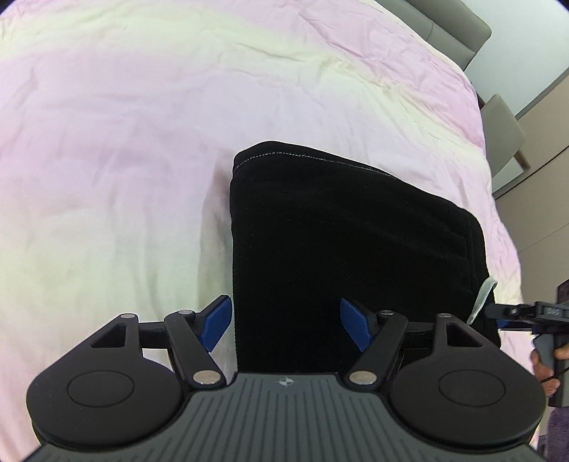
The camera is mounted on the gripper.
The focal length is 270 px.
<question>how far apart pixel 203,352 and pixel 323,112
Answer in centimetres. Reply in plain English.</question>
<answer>Just about 35.1 cm.</answer>
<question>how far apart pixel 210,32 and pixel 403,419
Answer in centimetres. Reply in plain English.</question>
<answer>Just about 49.5 cm.</answer>
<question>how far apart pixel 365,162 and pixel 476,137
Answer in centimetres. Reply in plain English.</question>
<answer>Just about 72.5 cm.</answer>
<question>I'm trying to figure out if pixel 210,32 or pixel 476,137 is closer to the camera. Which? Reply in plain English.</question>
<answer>Pretty sure it's pixel 210,32.</answer>
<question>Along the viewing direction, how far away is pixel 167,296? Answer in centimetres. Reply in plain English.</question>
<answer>It's roughly 16.9 cm from the lens.</answer>
